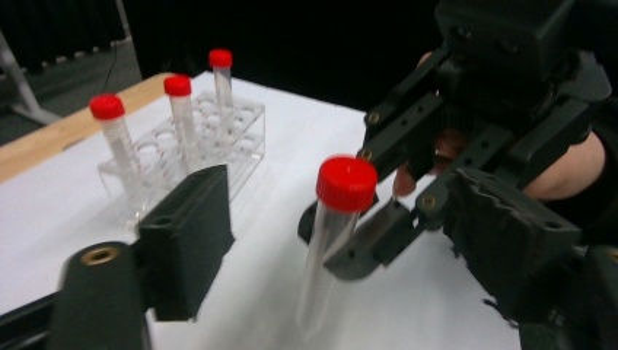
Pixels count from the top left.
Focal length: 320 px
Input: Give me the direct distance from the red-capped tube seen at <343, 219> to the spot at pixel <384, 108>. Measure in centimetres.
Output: It's about 7.5 cm.
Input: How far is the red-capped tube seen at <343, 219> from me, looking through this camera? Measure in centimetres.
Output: Somewhere near 11.5 cm.
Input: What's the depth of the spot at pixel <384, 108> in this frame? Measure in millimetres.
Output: Approximately 164 mm.
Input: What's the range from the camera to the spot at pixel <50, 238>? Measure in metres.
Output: Its depth is about 0.280 m.
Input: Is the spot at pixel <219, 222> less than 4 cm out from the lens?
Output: No.
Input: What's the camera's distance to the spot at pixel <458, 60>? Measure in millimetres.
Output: The spot at pixel <458, 60> sits about 156 mm away.
